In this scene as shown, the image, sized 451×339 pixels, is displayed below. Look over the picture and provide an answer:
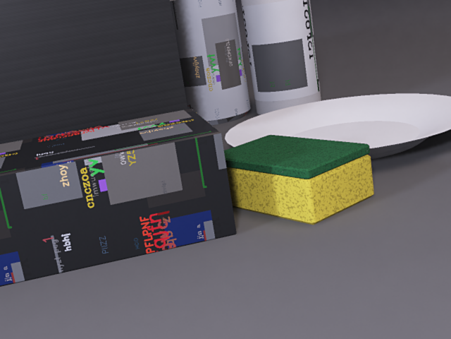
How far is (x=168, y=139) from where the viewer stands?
1.258ft

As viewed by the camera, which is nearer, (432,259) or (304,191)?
(432,259)

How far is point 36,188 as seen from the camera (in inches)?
14.46

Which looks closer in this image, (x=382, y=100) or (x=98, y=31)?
(x=98, y=31)

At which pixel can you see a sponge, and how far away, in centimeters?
(299, 176), 38.9 centimeters

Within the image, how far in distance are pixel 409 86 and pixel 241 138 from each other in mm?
275

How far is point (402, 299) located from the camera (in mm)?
294

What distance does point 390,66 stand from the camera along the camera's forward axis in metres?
0.913

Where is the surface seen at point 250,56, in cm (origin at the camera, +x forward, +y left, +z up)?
(71.9, -2.6, 11.7)

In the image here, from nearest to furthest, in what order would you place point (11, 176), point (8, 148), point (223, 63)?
point (11, 176)
point (8, 148)
point (223, 63)

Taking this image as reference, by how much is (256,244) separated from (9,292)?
0.436 feet

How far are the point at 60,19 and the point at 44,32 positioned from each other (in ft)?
0.051

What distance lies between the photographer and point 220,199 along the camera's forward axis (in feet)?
1.282

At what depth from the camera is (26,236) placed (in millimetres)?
372

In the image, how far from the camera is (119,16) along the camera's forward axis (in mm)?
530

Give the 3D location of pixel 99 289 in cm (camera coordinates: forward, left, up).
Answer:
(35.2, 6.4, -6.1)

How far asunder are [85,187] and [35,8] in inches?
7.70

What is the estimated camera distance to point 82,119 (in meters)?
0.535
